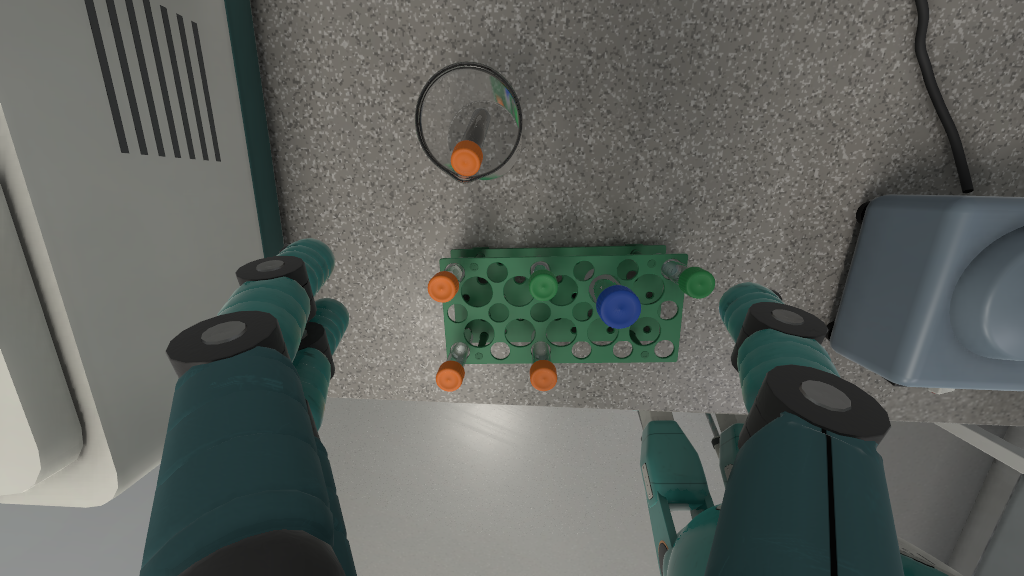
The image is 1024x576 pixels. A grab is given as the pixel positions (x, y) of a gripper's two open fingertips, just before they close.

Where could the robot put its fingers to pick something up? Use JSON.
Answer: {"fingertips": [[432, 351], [479, 369]]}

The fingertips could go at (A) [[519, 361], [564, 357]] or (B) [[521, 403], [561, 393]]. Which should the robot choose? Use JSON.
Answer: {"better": "A", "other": "misses"}

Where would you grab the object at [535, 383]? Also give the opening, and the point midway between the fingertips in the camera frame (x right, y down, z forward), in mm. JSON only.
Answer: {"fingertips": [[517, 361], [567, 357]], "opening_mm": 41, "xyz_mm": [25, 59, 302]}

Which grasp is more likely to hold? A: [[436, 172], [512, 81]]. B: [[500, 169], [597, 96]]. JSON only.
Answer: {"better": "A", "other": "finger_hits_object"}

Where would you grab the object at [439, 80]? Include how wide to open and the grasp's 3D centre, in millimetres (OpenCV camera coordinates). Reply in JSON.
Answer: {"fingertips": [[430, 171], [520, 83]], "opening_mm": 90, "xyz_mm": [-28, -116, 265]}

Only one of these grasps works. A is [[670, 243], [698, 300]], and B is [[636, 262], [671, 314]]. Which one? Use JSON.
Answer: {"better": "A", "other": "slips"}

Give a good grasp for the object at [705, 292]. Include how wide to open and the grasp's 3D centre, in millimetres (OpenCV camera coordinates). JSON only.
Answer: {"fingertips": [[665, 297], [697, 250]], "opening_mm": 42, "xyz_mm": [130, -10, 280]}

